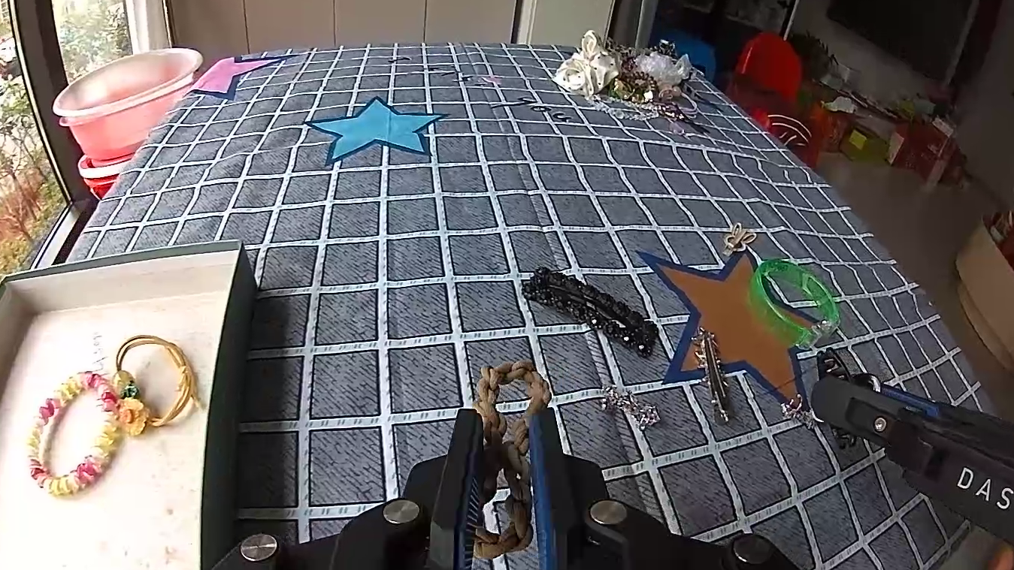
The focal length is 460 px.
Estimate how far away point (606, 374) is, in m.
0.236
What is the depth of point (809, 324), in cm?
28.3
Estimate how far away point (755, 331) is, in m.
0.271
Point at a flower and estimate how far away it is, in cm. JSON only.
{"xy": [132, 414], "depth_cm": 16.4}
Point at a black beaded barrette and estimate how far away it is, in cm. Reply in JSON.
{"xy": [554, 289], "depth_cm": 26.8}
